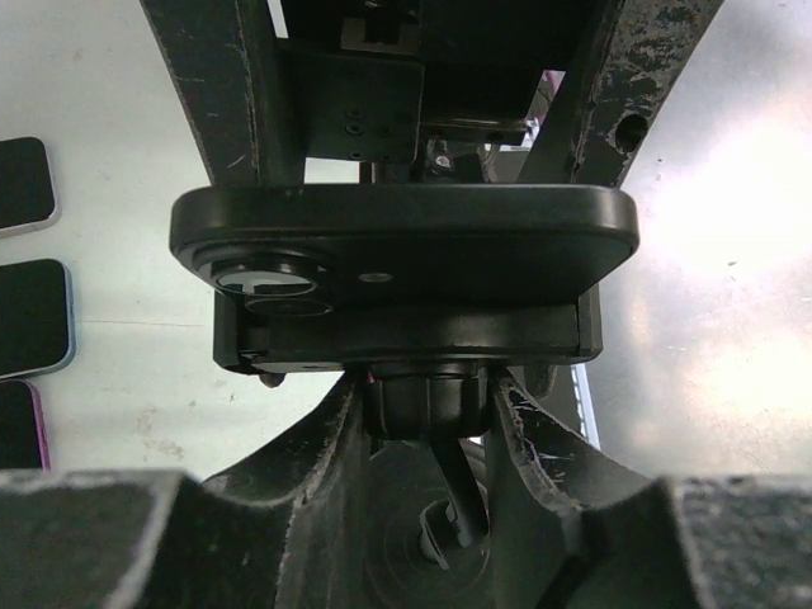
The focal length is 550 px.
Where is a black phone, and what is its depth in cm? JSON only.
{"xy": [324, 248], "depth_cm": 8.4}
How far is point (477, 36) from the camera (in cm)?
13.2
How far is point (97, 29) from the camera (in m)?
0.414
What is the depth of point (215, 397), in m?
0.308
